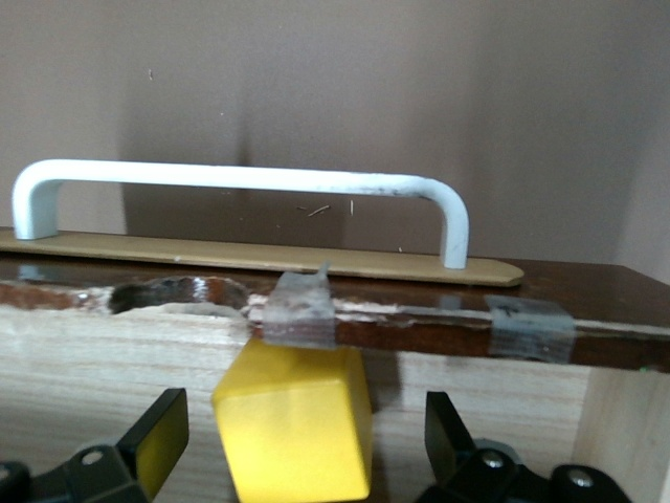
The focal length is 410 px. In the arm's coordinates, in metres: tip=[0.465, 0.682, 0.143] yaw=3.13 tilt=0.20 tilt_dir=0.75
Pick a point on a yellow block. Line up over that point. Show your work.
Yellow block: pixel (291, 406)
Spot straight below the gripper: (310, 400)
Offset right in the image ≈ -0.002 m
Offset up in the image ≈ 0.013 m
Image right, in the arm's axes = (cos(yaw), sin(yaw)) = (cos(3.13), sin(3.13)) = (-1.000, 0.012)
Image up, in the arm's axes = (-sin(yaw), cos(yaw)) = (-0.012, -1.000)
Move = offset right * image right + offset up * image up = -0.002 * (-1.000, 0.012) + 0.013 * (-0.012, -1.000) = (0.002, -0.013) m
Target = tip + move = (0.465, 0.682) + (0.002, -0.013) = (0.467, 0.669) m
Length of the move = sqrt(0.002^2 + (-0.013)^2) = 0.013 m
Lined up before moving (within 0.02 m)? 0.013 < 0.02, so yes
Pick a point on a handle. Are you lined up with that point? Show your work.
Handle: pixel (38, 182)
Spot straight below the gripper: (310, 400)
Offset right in the image ≈ -0.098 m
Offset up in the image ≈ 0.088 m
Image right, in the arm's axes = (cos(yaw), sin(yaw)) = (cos(3.13), sin(3.13)) = (-1.000, 0.012)
Image up, in the arm's axes = (-sin(yaw), cos(yaw)) = (-0.012, -1.000)
Move = offset right * image right + offset up * image up = -0.098 * (-1.000, 0.012) + 0.088 * (-0.012, -1.000) = (0.097, -0.089) m
Target = tip + move = (0.465, 0.682) + (0.097, -0.089) = (0.562, 0.593) m
Length of the move = sqrt(0.097^2 + (-0.089)^2) = 0.132 m
Lined up (within 0.02 m)? 0.132 >= 0.02, so no
